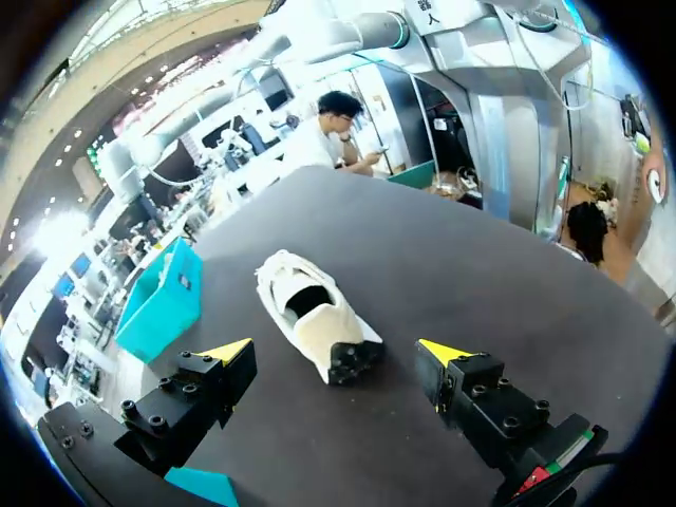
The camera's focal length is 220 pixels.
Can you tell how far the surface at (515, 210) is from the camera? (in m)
I'd estimate 0.53 m.
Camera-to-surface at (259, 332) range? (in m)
Around 0.39 m.
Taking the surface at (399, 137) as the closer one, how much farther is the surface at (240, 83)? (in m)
Looks like 2.23 m.
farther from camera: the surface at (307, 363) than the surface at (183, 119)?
no
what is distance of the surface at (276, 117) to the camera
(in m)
Depth: 4.73 m.
